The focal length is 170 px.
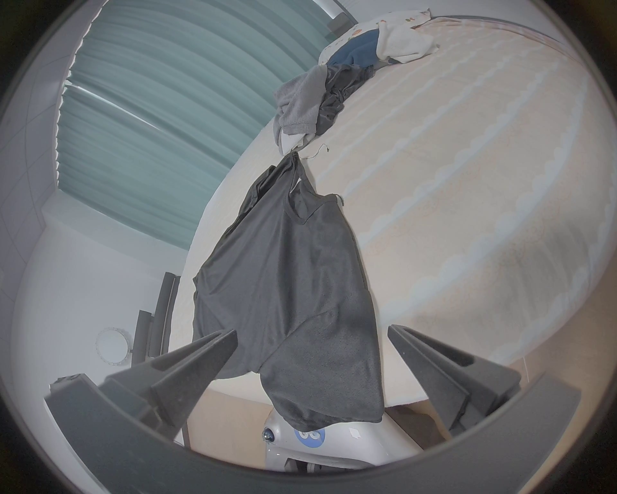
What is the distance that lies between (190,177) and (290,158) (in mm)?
1833

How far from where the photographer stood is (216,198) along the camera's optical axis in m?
1.091

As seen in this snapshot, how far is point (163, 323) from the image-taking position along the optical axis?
1.593 metres

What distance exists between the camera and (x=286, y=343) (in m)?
0.179

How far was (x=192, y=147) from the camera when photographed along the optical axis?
128.9 centimetres

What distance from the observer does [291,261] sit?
0.769 ft

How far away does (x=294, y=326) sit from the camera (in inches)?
7.29

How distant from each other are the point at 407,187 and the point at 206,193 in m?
2.145

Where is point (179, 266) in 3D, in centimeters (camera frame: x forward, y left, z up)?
(216.7, 197.2, -30.4)

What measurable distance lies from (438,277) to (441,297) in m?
0.016

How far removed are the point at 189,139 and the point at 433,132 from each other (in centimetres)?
190.5

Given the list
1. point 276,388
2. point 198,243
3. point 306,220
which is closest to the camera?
point 276,388

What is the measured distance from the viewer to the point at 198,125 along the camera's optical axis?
3.765 feet

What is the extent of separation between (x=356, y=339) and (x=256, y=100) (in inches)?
68.48

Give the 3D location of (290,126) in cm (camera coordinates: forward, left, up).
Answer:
(32.0, 3.8, 26.7)

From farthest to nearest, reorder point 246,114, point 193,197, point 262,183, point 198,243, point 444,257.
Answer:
point 193,197 > point 246,114 > point 198,243 > point 262,183 > point 444,257

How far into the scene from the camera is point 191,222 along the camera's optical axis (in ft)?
6.598

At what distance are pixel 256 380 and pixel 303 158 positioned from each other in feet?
1.396

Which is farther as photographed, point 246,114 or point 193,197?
point 193,197

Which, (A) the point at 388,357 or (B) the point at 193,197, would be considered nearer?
(A) the point at 388,357

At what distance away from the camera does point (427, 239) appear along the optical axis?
0.123m

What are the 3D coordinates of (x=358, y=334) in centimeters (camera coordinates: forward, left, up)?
(13.1, -4.3, -7.5)

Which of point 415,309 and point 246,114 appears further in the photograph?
point 246,114
